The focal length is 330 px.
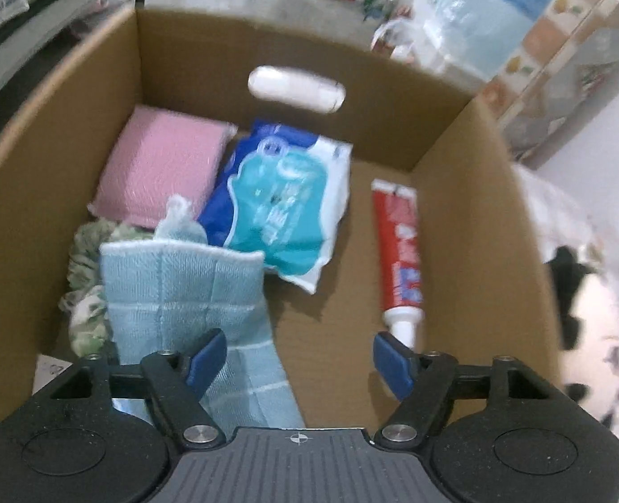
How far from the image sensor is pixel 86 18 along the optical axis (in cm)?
88.2

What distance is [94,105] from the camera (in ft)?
0.542

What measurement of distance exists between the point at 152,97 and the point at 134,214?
0.113 metres

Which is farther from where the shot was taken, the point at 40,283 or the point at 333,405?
the point at 333,405

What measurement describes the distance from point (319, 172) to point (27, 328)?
200 millimetres

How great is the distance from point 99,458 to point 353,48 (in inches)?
10.19

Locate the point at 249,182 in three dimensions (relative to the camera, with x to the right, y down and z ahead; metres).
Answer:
(-0.036, -0.043, 0.200)

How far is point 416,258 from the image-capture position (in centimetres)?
24.7

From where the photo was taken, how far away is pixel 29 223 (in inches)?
4.93

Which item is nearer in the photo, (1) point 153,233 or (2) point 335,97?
(1) point 153,233

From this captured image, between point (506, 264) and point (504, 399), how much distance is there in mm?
132

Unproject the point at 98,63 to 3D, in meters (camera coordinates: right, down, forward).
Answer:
(-0.128, -0.118, 0.153)

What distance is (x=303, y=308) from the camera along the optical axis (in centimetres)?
22.4

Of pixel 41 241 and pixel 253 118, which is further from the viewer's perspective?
pixel 253 118

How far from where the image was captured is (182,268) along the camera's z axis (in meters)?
0.144

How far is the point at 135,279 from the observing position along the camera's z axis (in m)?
0.135

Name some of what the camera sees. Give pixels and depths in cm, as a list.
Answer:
- green patterned cloth (85, 286): 16.2 cm
- light blue towel (192, 295): 15.0 cm
- pink sponge cloth (161, 165): 21.0 cm
- blue tissue pack (282, 205): 19.4 cm
- red toothpaste tube (400, 250): 24.8 cm
- open cardboard box (478, 232): 20.5 cm

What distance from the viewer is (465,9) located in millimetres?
630
